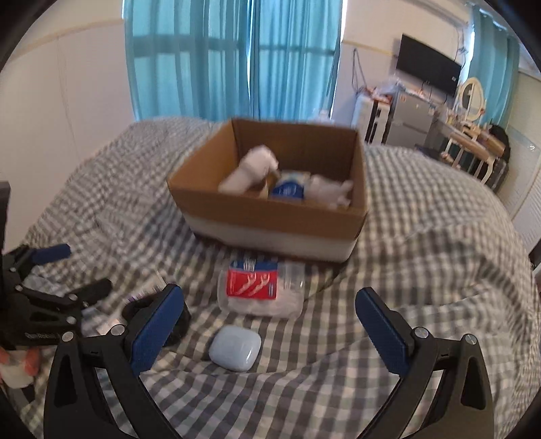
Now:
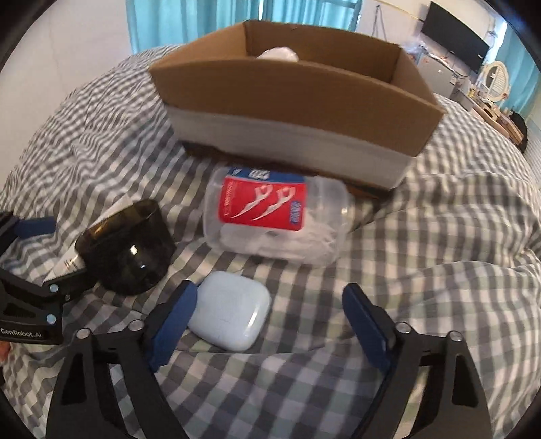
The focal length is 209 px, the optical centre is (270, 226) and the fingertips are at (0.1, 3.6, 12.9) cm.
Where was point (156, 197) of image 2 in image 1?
[179, 273]
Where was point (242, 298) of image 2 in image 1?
[243, 340]
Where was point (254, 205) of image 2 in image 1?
[247, 287]
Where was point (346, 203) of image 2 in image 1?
[303, 280]
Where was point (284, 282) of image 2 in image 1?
[269, 330]
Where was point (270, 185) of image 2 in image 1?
[255, 274]
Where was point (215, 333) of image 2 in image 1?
[228, 362]
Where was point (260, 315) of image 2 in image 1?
[255, 350]
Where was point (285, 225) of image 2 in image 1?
[266, 297]
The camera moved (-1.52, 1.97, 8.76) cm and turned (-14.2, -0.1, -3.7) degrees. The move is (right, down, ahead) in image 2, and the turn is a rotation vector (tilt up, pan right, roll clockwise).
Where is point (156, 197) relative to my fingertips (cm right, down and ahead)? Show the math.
Match in image 1: (179, 273)
Lens distortion: too large to triangulate
Depth by eye ≈ 18.0 cm
Right of the camera ≈ -11.0 cm
Down from the camera ≈ -2.9 cm
From the fingertips = (right, down, depth) − fingertips = (-11.0, -2.9, 18.0) − (0.1, 3.6, 12.9) = (-11.1, -6.5, 5.1) cm
Between the fingers? no
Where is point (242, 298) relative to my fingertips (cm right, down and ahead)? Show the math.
Match in image 1: (243, 340)
Lens distortion: too large to triangulate
Depth by eye ≈ 12.2 cm
Right of the camera ≈ -1.7 cm
Down from the camera ≈ 4.4 cm
From the fingertips = (right, down, depth) − fingertips = (-1.7, 4.4, 12.2) − (0.1, 3.6, 12.9) = (-1.8, 0.8, -0.7) cm
Between the fingers? yes
